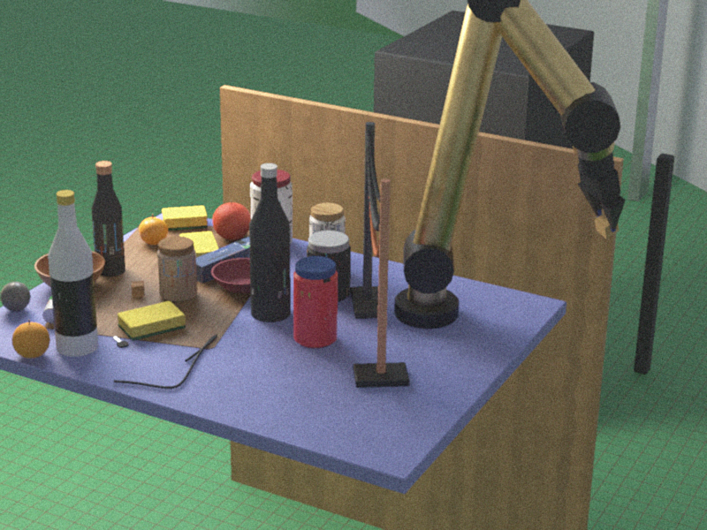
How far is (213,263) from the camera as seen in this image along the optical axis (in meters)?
2.842

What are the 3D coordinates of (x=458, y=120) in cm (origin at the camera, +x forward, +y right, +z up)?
(252.4, 18.6, 25.6)

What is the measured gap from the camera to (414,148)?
3.102 meters

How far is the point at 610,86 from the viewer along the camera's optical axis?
19.901 feet

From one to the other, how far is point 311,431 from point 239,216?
0.772m

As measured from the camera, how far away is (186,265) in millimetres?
2728

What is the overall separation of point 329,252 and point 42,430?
5.117 ft

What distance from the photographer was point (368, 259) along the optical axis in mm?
2710

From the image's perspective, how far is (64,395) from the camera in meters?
4.134

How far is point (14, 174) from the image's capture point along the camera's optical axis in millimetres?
5711

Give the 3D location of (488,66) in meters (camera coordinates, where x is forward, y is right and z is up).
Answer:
(2.487, 0.235, 0.346)

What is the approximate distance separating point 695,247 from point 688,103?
2.502 feet

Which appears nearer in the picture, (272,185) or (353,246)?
(272,185)

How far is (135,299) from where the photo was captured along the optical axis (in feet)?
9.083

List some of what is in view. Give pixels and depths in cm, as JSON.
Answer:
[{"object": "sponge", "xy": [185, 218], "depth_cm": 306.7}, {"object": "ball", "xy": [15, 296], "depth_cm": 268.7}]

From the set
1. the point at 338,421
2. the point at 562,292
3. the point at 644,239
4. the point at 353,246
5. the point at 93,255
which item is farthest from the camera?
the point at 644,239

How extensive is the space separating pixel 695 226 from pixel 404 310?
9.508ft

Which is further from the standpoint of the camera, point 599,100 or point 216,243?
point 216,243
